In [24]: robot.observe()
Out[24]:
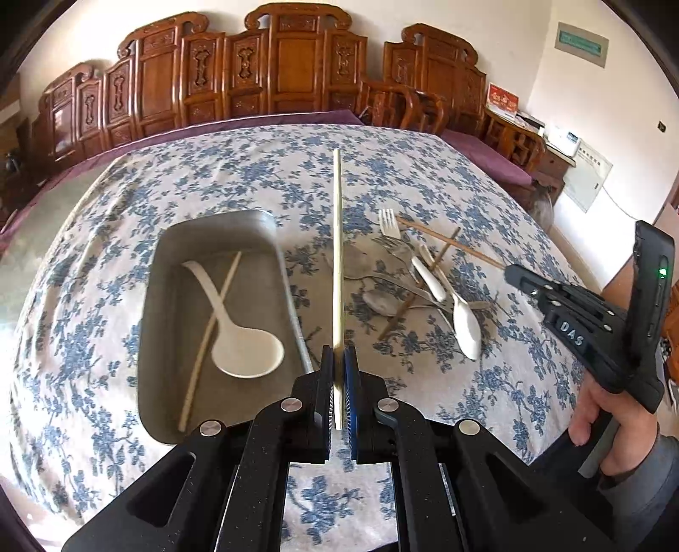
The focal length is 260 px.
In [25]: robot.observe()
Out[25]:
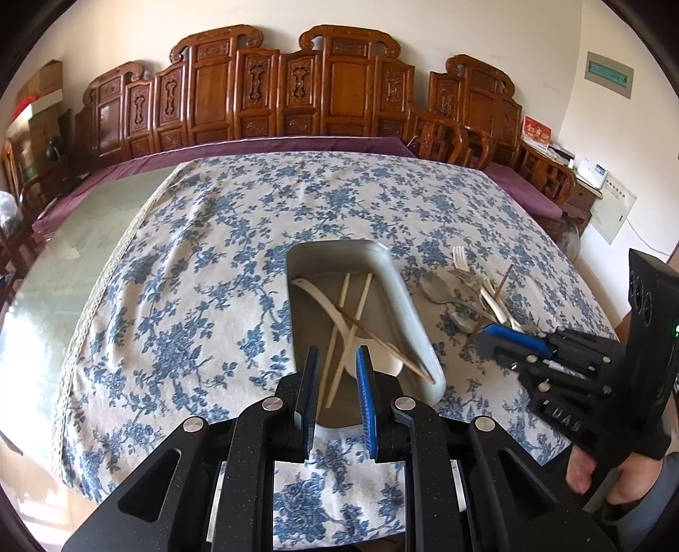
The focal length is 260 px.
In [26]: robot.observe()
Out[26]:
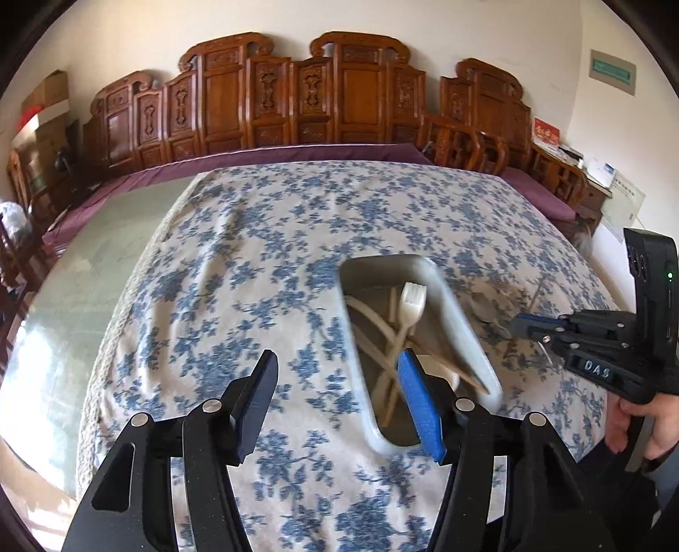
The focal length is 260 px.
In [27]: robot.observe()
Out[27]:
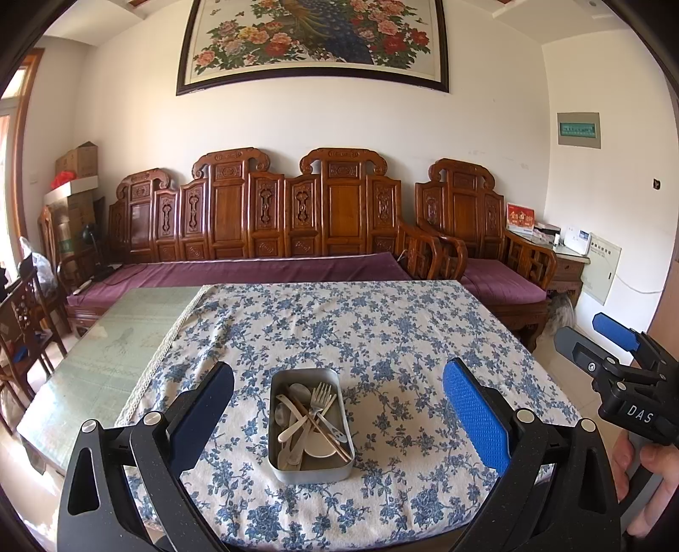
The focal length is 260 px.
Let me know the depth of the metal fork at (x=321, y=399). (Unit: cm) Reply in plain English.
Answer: The camera is separated from the metal fork at (x=321, y=399) by 45.2 centimetres.
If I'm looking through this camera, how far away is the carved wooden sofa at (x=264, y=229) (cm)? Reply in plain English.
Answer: The carved wooden sofa at (x=264, y=229) appears at a camera distance of 149.1 centimetres.
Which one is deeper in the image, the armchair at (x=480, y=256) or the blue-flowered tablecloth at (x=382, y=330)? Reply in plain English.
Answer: Between the blue-flowered tablecloth at (x=382, y=330) and the armchair at (x=480, y=256), the greater distance from the camera belongs to the armchair.
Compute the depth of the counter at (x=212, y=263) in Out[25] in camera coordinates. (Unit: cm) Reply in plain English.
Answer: From the lens, the counter at (x=212, y=263) in Out[25] is about 34.3 centimetres away.
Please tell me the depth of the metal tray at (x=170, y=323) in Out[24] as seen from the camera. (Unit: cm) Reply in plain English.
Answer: The camera is separated from the metal tray at (x=170, y=323) in Out[24] by 21.0 centimetres.
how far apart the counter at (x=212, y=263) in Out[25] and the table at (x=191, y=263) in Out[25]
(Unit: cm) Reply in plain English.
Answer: As the crow flies, the counter at (x=212, y=263) in Out[25] to the table at (x=191, y=263) in Out[25] is 3.5 centimetres.
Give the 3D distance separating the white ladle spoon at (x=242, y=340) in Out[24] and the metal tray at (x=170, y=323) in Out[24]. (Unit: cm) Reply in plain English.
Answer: The direct distance between the white ladle spoon at (x=242, y=340) in Out[24] and the metal tray at (x=170, y=323) in Out[24] works out to 8.0 centimetres.
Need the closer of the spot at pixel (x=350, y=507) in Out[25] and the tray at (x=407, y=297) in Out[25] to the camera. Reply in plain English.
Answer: Between the spot at pixel (x=350, y=507) in Out[25] and the tray at (x=407, y=297) in Out[25], the lens is nearest to the spot at pixel (x=350, y=507) in Out[25].
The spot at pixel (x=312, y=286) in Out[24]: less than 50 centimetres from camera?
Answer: yes
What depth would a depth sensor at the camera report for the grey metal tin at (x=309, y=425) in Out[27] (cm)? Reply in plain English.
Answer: Seen from the camera, the grey metal tin at (x=309, y=425) in Out[27] lies at a depth of 39.0 centimetres.
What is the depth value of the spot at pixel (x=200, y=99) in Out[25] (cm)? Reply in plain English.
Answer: The estimated depth of the spot at pixel (x=200, y=99) in Out[25] from the camera is 94.1 centimetres.
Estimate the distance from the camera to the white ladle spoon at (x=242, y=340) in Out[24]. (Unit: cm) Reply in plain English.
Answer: The camera sees the white ladle spoon at (x=242, y=340) in Out[24] at a depth of 20.8 centimetres.
